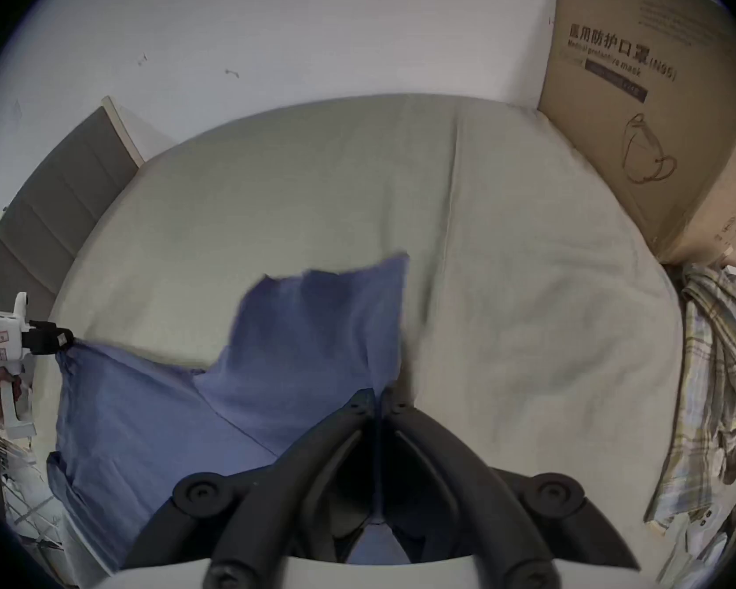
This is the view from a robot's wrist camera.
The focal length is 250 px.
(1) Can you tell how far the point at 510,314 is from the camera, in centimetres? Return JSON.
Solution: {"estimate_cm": 20.8}
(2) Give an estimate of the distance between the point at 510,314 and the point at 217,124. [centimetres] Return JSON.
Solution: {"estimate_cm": 97.1}
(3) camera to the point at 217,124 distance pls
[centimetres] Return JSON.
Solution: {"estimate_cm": 62.0}
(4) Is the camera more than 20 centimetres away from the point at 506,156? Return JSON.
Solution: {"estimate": true}
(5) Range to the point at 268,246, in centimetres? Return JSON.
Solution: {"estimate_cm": 28.4}
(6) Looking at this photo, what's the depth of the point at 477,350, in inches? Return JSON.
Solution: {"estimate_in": 7.7}
